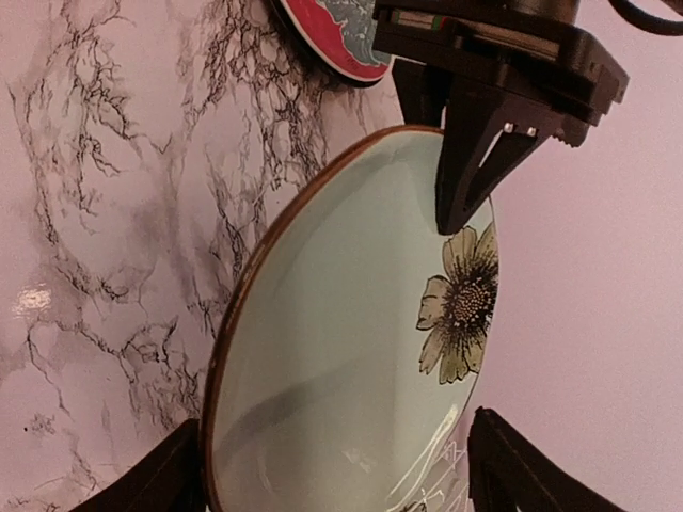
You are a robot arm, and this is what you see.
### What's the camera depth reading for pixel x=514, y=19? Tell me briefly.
Roughly 91 millimeters from the viewpoint.

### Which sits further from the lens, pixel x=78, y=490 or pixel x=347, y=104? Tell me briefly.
Pixel x=347, y=104.

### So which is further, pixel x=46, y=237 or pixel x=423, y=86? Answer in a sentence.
Pixel x=46, y=237 is more distant.

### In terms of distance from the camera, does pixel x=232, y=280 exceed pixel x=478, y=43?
Yes.

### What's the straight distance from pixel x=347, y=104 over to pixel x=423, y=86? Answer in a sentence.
I get 284 millimeters.

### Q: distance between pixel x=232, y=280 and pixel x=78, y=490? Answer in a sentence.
It comes to 189 millimeters.

